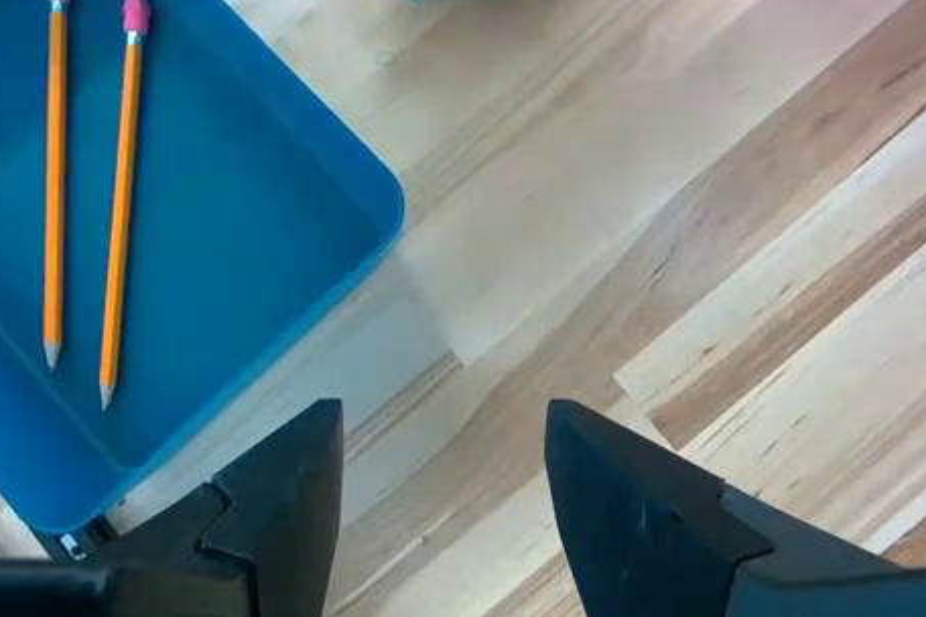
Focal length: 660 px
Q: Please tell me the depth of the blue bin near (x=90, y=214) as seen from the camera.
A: The camera sees the blue bin near (x=90, y=214) at a depth of 12.3 inches.
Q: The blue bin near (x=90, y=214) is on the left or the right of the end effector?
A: Compared with the jaws, the blue bin near (x=90, y=214) is off to the left.
